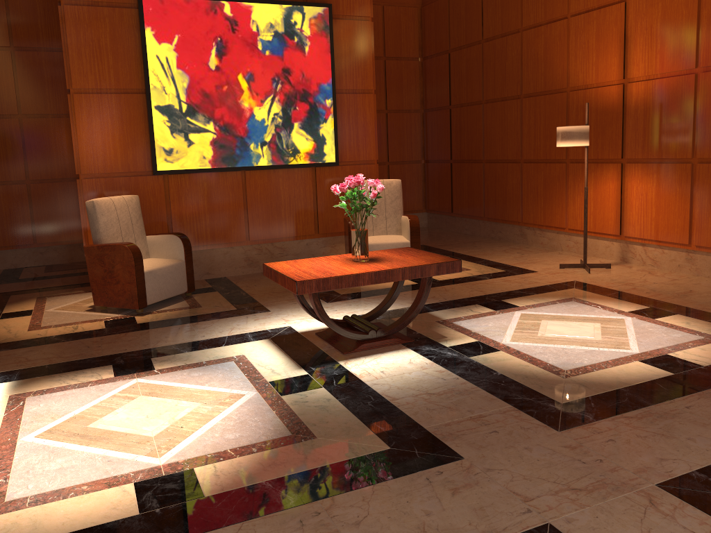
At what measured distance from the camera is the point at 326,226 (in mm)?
6998

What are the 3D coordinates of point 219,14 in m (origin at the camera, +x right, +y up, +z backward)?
(-1.36, 2.28, -6.18)

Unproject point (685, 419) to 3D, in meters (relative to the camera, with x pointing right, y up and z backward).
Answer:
(1.52, -0.82, -2.83)

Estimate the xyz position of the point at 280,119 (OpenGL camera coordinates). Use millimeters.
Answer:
(-797, 1305, -6566)

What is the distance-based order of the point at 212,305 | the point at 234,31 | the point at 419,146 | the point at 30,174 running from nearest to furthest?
the point at 212,305, the point at 234,31, the point at 30,174, the point at 419,146

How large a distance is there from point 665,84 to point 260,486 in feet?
17.5

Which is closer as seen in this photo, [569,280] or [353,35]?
[569,280]

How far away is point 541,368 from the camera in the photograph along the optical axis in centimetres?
355

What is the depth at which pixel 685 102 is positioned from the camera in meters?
5.63

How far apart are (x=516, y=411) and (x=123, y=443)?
1.85 m

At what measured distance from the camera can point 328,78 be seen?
6732 millimetres

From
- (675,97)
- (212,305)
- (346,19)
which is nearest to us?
(212,305)

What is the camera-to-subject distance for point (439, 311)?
15.9ft

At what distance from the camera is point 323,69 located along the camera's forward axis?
670 cm

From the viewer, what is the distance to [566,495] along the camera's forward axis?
2.26 meters

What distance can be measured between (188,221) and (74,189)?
2442 millimetres

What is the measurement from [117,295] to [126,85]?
83.6 inches

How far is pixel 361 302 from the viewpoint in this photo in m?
5.25

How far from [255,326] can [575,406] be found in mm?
2467

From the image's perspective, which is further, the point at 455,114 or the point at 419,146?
the point at 419,146

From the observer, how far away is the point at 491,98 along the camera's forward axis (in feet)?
26.9

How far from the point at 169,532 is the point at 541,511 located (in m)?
1.30

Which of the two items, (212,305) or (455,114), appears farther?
(455,114)
